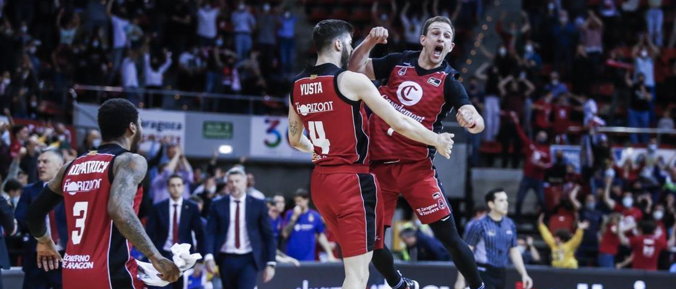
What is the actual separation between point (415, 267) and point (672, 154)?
10146 millimetres

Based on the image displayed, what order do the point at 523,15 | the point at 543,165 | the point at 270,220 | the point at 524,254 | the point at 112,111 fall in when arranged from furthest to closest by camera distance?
the point at 523,15 → the point at 543,165 → the point at 524,254 → the point at 270,220 → the point at 112,111

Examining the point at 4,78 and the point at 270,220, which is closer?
the point at 270,220

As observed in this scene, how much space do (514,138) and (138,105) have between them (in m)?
8.64

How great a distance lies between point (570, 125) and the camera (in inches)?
896

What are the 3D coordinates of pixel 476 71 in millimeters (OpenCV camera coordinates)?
(3533, -1866, 23835)

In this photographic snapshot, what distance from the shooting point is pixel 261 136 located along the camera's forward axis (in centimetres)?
2181

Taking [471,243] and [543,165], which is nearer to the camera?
[471,243]

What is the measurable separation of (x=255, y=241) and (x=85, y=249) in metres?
5.51

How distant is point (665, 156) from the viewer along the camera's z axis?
21620 mm

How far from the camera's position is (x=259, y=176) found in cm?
2217

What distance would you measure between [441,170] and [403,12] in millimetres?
5393

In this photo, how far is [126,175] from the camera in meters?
6.04

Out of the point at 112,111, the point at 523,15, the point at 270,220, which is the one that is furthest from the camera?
the point at 523,15

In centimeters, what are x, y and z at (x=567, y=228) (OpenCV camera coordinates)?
(464, 170, 1896)

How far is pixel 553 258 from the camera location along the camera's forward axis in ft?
54.9

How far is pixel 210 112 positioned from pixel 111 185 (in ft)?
51.7

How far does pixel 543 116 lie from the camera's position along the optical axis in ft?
73.1

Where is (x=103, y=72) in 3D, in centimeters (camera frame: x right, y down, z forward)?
(-516, -158, 2057)

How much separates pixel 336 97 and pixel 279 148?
49.8 ft

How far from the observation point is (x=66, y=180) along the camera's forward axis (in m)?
6.24

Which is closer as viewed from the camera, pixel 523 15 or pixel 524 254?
pixel 524 254

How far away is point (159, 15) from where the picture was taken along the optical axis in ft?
76.0
